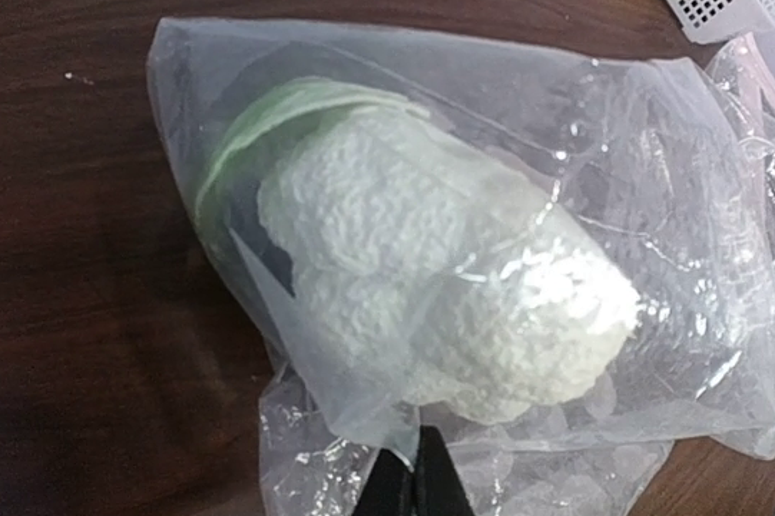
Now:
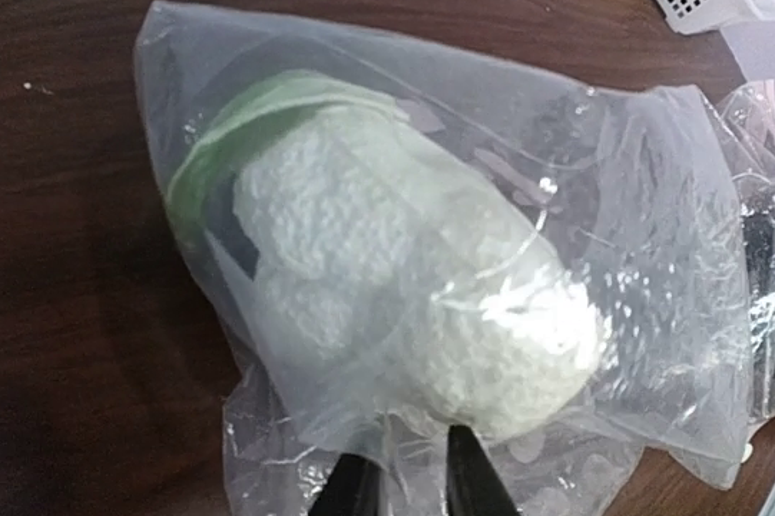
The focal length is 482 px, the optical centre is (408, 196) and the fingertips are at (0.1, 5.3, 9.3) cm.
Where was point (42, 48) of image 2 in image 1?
[83, 41]
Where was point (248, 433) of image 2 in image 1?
[282, 427]
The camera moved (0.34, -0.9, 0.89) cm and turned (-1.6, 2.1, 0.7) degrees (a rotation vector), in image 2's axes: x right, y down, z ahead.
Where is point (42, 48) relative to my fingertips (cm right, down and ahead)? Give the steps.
In image 1: (83, 41)
Lens distortion: too large to triangulate
Depth by eye ≈ 14.9 cm
Right of the camera ≈ -14.7 cm
Down from the camera ≈ -6.0 cm
From the fingertips = (right, down, depth) - fingertips = (-14.7, -6.0, 14.9) - (0.1, 5.3, 9.3) = (-14.8, -11.3, 5.6) cm
Is that point where the fingertips would close? no
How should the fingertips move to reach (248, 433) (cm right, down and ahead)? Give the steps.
In image 1: (282, 427)
Lens distortion: too large to triangulate
Depth by eye ≈ 14.4 cm
Right of the camera ≈ -5.4 cm
Down from the camera ≈ 8.0 cm
From the fingertips = (right, down, depth) - fingertips = (-5.4, 8.0, 14.4) - (0.1, 5.3, 9.3) = (-5.5, 2.7, 5.1) cm
Is that point where the fingertips would close? no
